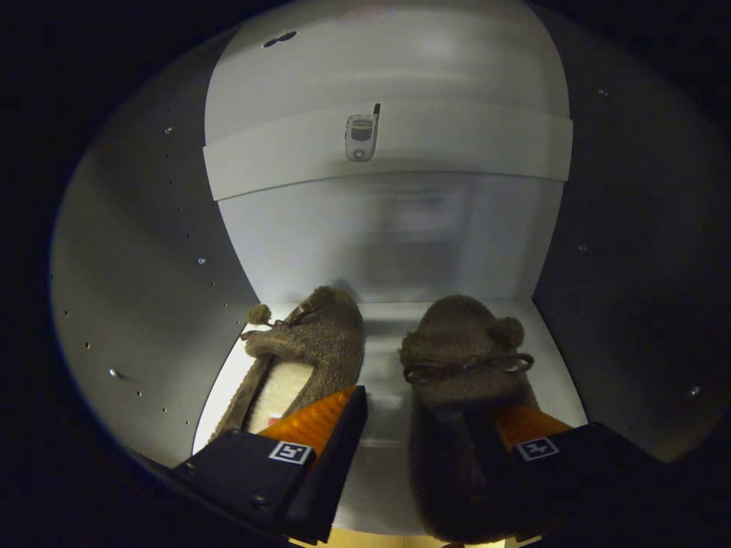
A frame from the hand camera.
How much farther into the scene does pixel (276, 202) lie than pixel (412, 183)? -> approx. 29 millimeters
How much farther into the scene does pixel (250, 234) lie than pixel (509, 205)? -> approx. 63 millimeters
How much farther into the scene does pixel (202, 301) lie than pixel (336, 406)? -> approx. 104 millimeters
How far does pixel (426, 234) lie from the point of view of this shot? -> approx. 219 millimeters
